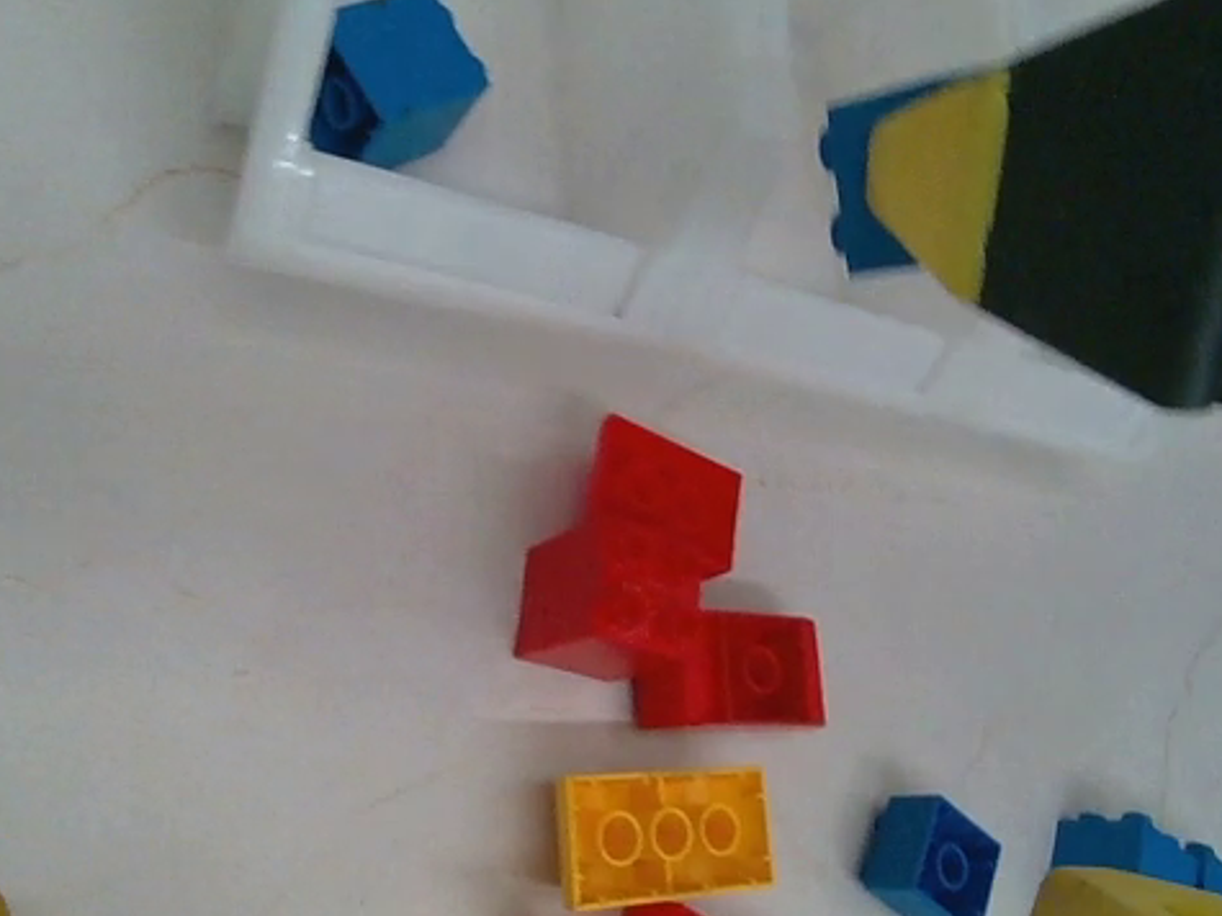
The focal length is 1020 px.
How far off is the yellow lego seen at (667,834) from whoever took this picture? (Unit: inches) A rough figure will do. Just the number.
10

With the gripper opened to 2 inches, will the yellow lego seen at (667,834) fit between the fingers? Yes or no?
Yes

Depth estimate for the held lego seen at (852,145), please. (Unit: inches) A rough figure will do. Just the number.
7

